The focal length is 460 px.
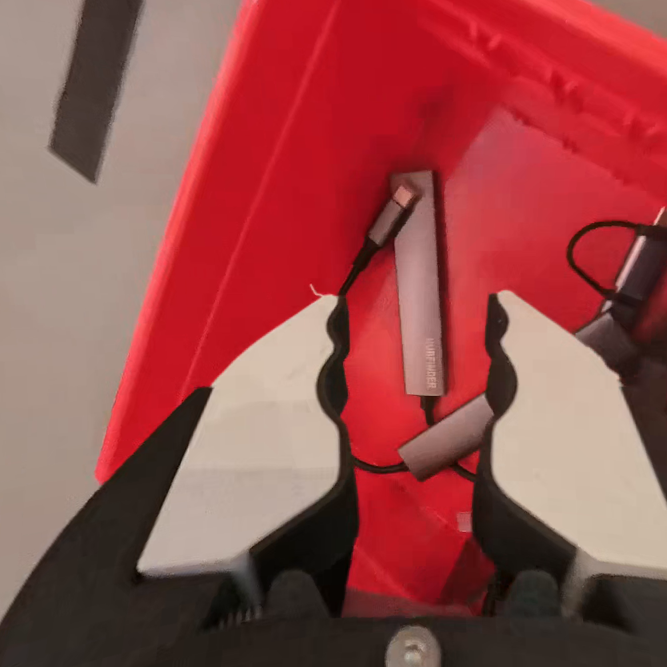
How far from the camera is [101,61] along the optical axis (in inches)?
12.08

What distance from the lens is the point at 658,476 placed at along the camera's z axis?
0.064m

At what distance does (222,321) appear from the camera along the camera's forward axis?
0.640 ft

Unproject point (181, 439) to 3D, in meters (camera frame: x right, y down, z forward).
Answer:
(-0.025, 0.019, 0.086)

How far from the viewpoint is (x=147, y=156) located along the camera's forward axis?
30.3 cm

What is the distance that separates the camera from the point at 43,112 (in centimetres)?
34.6

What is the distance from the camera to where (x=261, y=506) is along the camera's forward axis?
0.072m

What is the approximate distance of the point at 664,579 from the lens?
52mm

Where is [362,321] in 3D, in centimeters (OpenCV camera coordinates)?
(1.7, -0.6, 24.1)

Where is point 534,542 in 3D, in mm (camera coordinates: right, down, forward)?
(29, 30, 61)

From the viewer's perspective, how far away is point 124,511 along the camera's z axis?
7.5 centimetres

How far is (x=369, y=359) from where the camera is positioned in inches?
9.58
